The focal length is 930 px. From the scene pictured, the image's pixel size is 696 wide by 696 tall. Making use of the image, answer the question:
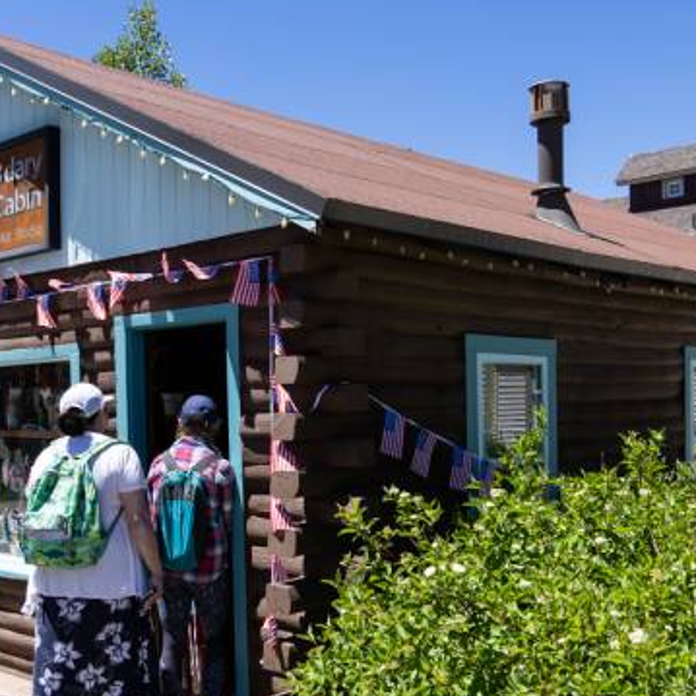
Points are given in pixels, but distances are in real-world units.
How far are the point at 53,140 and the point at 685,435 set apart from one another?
6.32 meters

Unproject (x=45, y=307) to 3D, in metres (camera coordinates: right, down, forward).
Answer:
(-2.26, -0.30, 6.97)

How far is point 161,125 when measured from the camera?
581cm

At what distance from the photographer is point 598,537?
3.71 metres

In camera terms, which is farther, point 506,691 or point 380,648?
point 380,648

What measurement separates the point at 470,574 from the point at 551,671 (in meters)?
0.59

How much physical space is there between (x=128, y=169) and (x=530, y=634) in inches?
188

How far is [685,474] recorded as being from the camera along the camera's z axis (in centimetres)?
421

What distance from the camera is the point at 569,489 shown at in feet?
14.0

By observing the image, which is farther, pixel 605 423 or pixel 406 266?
pixel 605 423

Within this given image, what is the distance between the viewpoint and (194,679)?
6021 millimetres

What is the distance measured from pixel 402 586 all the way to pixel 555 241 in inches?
166

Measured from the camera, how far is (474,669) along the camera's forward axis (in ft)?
9.32

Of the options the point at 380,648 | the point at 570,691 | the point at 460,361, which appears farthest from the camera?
the point at 460,361

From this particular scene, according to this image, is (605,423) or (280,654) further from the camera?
(605,423)

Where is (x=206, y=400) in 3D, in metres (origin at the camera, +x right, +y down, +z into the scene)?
(-0.83, 0.31, 5.43)

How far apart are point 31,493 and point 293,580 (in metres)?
1.51

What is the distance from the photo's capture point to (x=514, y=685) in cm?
264

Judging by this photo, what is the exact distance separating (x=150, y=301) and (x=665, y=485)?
12.0 ft

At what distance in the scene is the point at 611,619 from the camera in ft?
8.84

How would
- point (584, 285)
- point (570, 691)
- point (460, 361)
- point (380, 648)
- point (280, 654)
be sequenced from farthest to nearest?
1. point (584, 285)
2. point (460, 361)
3. point (280, 654)
4. point (380, 648)
5. point (570, 691)

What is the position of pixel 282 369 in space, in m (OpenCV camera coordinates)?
(-0.37, 0.12, 5.24)

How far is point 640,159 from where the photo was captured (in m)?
31.2
